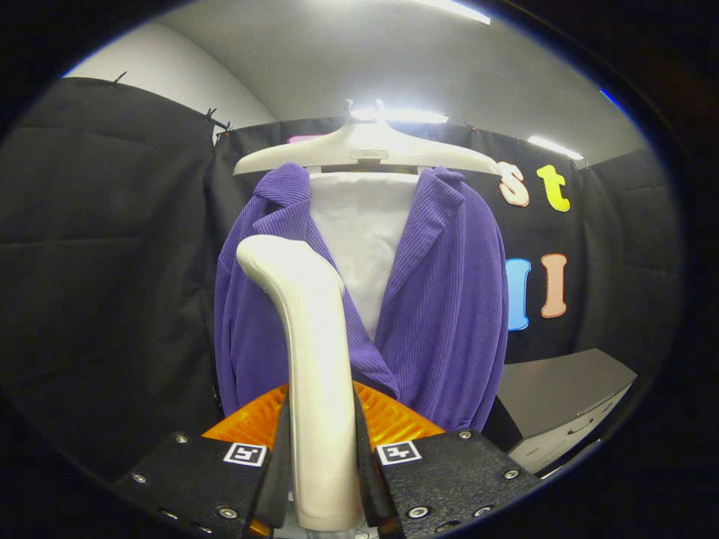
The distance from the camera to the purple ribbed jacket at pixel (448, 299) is twenty-three centimetres.
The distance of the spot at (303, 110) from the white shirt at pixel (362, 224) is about three hundred thirteen centimetres.
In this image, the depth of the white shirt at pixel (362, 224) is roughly twenty-six centimetres.
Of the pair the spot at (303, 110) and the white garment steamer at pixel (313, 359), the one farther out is the spot at (303, 110).
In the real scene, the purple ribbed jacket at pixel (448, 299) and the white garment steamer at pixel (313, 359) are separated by seventeen centimetres, point to point.
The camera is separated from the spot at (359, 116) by twenty-seven centimetres.
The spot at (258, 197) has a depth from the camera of twenty-three centimetres.
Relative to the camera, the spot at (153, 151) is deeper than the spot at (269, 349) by twenty-seven centimetres.
